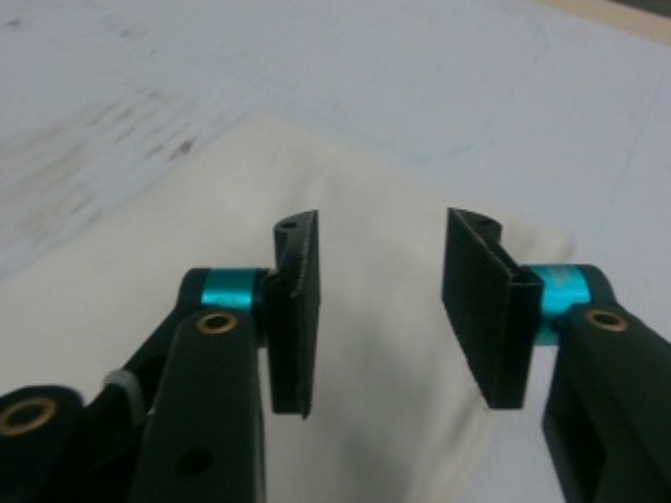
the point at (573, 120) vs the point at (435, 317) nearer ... The point at (435, 317).
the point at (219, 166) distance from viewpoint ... 9 in.
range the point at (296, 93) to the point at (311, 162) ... 2 in.
